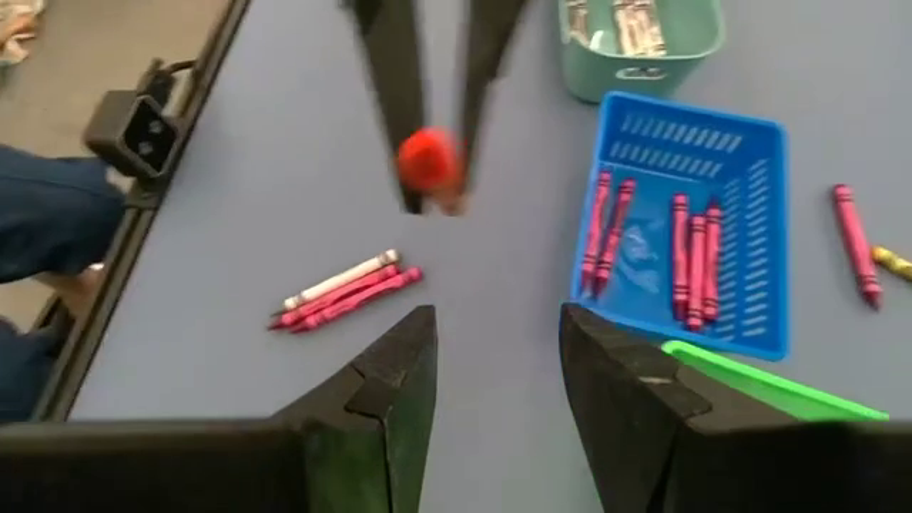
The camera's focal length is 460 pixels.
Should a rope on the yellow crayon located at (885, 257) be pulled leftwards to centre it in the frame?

Yes.

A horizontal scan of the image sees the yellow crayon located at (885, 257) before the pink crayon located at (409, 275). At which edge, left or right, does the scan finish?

Left.

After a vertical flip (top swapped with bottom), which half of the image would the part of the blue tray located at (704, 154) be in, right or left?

Right.

